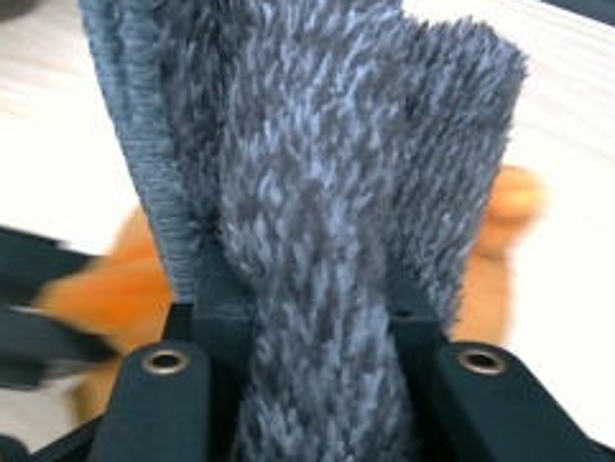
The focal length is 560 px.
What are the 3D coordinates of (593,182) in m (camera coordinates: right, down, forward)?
(0.157, -0.027, 0.326)

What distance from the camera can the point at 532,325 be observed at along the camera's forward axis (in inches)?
10.71

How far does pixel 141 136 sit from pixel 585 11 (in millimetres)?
1708

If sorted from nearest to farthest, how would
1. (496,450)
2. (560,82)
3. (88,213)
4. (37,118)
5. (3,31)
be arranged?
1. (496,450)
2. (88,213)
3. (37,118)
4. (3,31)
5. (560,82)

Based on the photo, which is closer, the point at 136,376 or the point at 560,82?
the point at 136,376

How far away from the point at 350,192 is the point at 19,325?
78 millimetres

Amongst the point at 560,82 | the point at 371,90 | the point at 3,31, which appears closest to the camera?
the point at 371,90

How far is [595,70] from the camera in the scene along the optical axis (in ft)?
1.245

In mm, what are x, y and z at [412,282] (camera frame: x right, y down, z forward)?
(16, 8, 89)

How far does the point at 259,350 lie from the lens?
0.250 ft

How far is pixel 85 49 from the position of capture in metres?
0.326

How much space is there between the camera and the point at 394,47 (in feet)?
0.273

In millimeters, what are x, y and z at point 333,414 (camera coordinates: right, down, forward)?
(3, 24, 72)

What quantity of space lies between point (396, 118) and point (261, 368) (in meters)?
0.040

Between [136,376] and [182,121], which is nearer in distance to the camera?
[136,376]

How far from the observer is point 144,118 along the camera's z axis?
0.092 m

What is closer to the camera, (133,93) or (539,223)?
(133,93)

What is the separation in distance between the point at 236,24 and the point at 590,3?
173.4 centimetres

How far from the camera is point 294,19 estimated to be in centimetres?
8.3

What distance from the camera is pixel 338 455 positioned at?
70 mm

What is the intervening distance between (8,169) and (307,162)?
0.819 ft

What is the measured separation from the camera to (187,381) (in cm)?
6.7
